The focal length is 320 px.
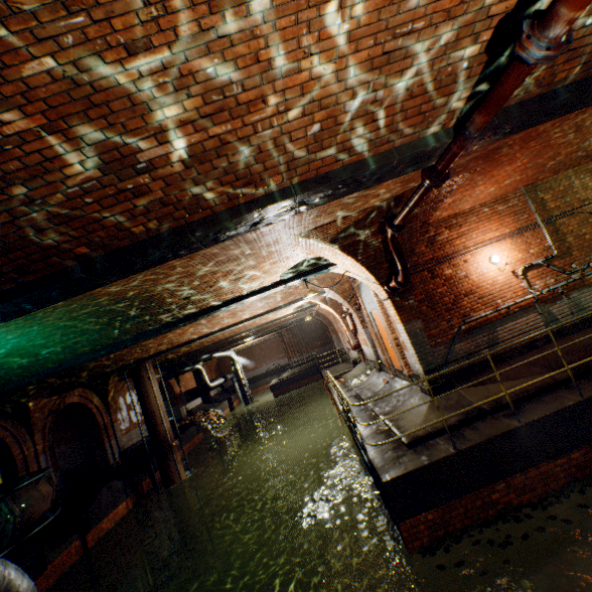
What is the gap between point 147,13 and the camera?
5.89 feet

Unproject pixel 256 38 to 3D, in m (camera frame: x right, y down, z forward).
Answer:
(-0.27, -1.73, 2.14)

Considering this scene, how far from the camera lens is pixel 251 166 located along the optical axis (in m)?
3.19

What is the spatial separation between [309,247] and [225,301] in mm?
2783

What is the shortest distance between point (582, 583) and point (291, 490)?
1664 centimetres

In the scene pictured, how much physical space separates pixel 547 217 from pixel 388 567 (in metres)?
11.2

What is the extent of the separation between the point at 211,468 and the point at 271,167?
24652mm

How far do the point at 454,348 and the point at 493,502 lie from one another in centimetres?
344

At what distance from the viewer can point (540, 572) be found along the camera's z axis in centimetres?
542

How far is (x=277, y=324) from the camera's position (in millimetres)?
23357

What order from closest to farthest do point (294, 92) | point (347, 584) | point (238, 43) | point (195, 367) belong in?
point (238, 43) → point (294, 92) → point (347, 584) → point (195, 367)

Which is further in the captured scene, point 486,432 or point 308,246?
point 308,246

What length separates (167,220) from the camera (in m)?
3.48

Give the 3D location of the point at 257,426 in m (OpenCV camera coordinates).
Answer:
(-3.77, 12.76, 31.95)

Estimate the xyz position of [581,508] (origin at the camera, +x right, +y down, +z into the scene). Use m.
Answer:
(4.92, 3.66, 5.53)

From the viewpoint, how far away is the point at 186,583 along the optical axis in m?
13.7

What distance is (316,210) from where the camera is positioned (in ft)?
17.7

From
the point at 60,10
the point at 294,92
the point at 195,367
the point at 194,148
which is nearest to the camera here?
the point at 60,10

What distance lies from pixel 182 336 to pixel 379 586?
10341 mm

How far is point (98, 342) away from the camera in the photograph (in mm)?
8123

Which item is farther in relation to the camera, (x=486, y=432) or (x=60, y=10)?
(x=486, y=432)

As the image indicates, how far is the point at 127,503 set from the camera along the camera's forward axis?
544 inches

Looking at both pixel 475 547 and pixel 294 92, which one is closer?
pixel 294 92
